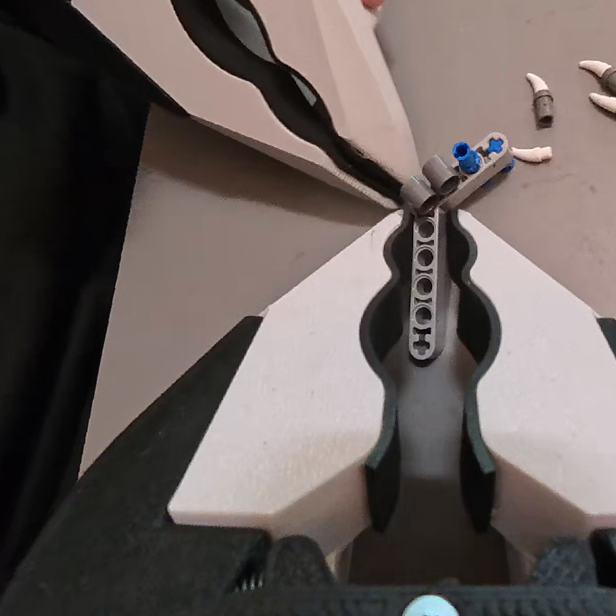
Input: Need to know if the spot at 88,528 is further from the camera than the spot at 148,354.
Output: nope
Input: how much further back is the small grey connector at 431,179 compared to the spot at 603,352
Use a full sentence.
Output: From the viewpoint, the small grey connector at 431,179 is farther than the spot at 603,352 by approximately 0.055 m.
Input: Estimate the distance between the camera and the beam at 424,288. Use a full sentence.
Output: The depth of the beam at 424,288 is 0.146 m.
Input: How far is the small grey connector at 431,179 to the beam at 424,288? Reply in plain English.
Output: Straight-line distance, the small grey connector at 431,179 to the beam at 424,288: 0.031 m.
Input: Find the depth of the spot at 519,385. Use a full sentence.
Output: From the viewpoint of this photo, the spot at 519,385 is 0.076 m away.
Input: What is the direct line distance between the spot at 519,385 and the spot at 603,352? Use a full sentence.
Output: Measured in 3D, the distance from the spot at 519,385 to the spot at 603,352 is 0.017 m.
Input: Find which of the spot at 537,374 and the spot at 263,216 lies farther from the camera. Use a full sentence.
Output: Of the two, the spot at 537,374 and the spot at 263,216, the farther is the spot at 263,216.
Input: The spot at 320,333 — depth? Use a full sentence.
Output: In camera coordinates, the spot at 320,333 has a depth of 0.093 m.
